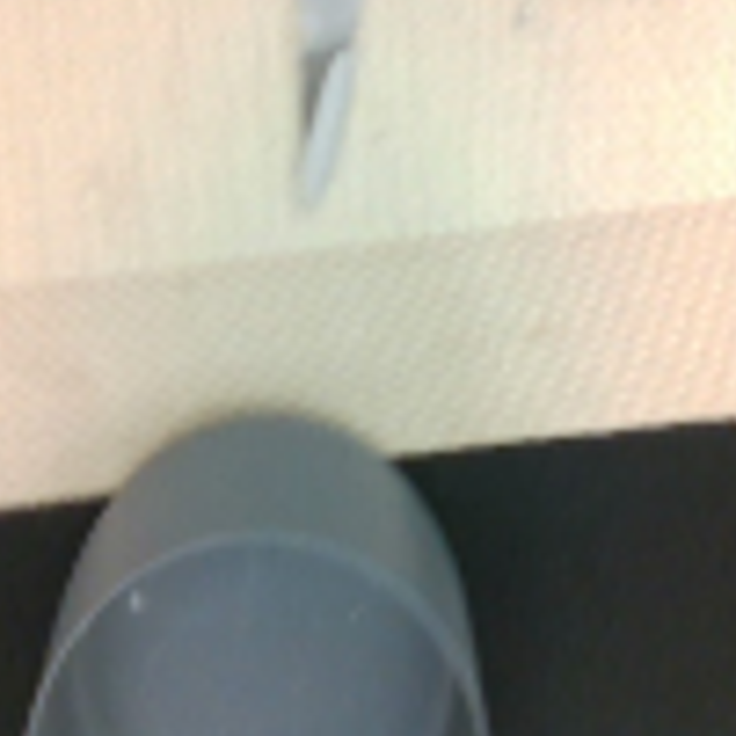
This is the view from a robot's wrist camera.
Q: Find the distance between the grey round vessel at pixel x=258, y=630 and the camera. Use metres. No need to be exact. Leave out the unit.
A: 0.25
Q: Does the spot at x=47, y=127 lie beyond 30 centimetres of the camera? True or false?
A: False
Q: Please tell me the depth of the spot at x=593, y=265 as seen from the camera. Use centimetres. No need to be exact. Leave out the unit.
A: 21
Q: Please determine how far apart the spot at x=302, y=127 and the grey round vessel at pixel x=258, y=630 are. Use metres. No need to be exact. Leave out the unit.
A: 0.11
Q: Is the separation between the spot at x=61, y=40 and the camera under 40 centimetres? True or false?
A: True
